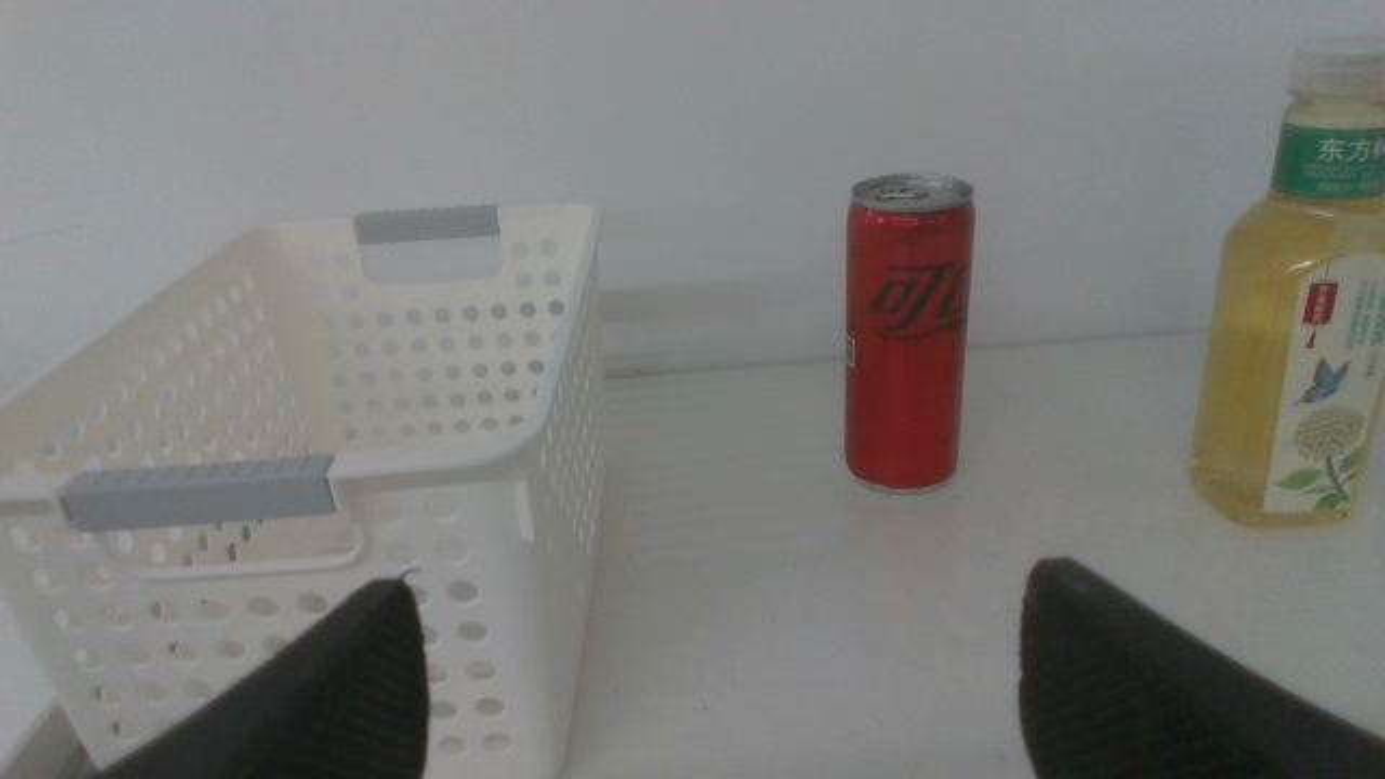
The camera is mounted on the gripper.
From end to end, how long is the slim red cola can at pixel column 907, row 334, in centimetres? A rough figure will do. Just the number. -> 15
How wide do my fingers need to spread to hold the slim red cola can at pixel column 907, row 334, in centimetres? A rough figure will do. Just the number. -> 5
Based on this photo, what's the distance between the yellow tea bottle at pixel column 1303, row 332 and the slim red cola can at pixel column 907, row 334, in centimetres? A rough figure will do. Just the number. -> 15
